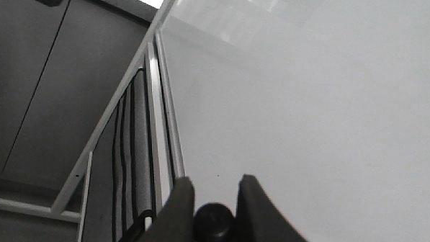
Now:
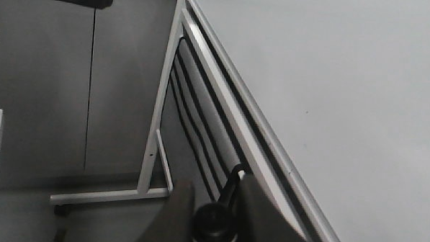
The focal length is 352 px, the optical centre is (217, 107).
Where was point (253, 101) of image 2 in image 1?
[179, 150]
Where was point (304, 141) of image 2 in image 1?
hidden
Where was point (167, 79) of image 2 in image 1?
[115, 103]
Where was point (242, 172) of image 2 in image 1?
[149, 219]
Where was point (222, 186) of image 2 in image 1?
[127, 228]
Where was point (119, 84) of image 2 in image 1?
[65, 95]
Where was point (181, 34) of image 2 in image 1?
[141, 66]
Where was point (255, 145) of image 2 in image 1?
[168, 195]
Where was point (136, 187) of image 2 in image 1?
[51, 205]
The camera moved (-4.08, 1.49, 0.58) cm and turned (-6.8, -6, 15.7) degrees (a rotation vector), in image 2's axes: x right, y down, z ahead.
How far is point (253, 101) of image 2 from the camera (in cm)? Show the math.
In image 1: (179, 150)
Lens distortion: small
Without the rotation = (179, 150) rotated by (6.8, 6, -15.7) degrees = (223, 112)
Parallax in x = 223 - 253 = -30 px
Pixels from centre = 223 - 217 = 6 px
Depth = (focal length · move right - pixels from centre · move ahead) / parallax = (352 · (-4.08) - 6 · 0.58) / (-30) = (-1436.16 - 3.48) / (-30) = -1439.64 / (-30) = 48.0 cm
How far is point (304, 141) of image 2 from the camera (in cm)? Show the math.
In image 1: hidden, so can't triangulate
Estimated depth ≈ 37.3 cm
